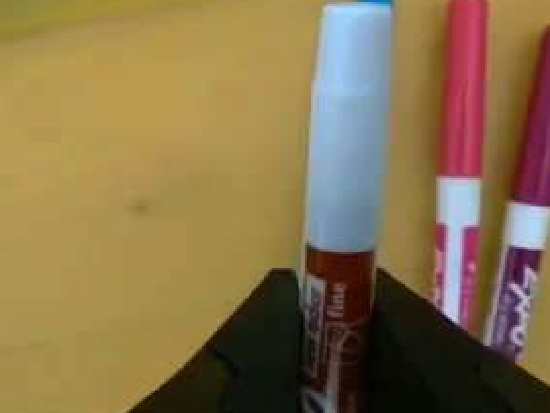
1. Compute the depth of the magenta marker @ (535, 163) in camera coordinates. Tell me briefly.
From where the picture was taken, the magenta marker @ (535, 163) is about 0.173 metres away.
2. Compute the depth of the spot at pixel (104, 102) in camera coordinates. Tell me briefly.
From where the picture was taken, the spot at pixel (104, 102) is about 0.173 metres away.
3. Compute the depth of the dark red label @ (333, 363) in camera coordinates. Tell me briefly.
From where the picture was taken, the dark red label @ (333, 363) is about 0.090 metres away.
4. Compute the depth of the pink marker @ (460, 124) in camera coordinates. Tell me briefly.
From where the picture was taken, the pink marker @ (460, 124) is about 0.173 metres away.
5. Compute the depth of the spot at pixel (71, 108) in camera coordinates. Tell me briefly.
From where the picture was taken, the spot at pixel (71, 108) is about 0.172 metres away.
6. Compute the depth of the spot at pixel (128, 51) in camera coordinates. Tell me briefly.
From where the picture was taken, the spot at pixel (128, 51) is about 0.172 metres away.
